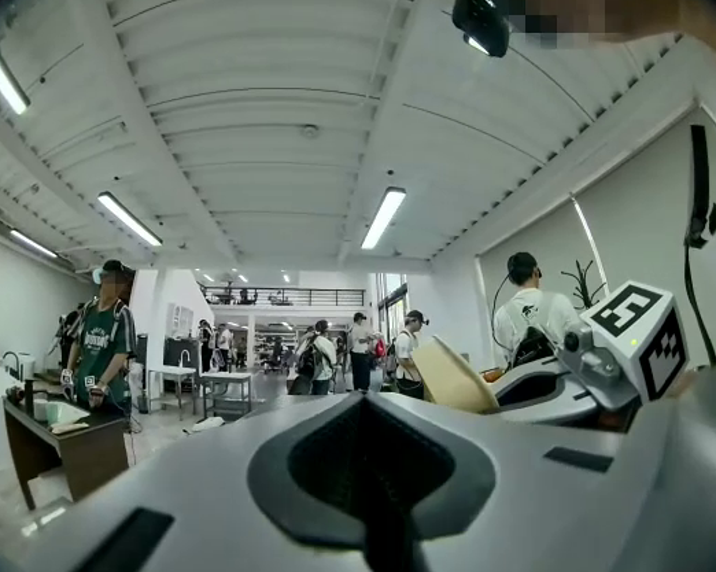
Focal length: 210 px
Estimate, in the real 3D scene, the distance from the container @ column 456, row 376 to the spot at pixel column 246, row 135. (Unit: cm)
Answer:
207.8 cm
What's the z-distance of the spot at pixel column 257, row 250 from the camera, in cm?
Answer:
338.7 cm
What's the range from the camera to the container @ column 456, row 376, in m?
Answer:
0.170 m
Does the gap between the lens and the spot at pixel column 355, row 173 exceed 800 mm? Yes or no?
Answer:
yes
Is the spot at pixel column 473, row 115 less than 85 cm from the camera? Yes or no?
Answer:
no
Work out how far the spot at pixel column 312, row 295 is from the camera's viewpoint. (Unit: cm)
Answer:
453.5 cm
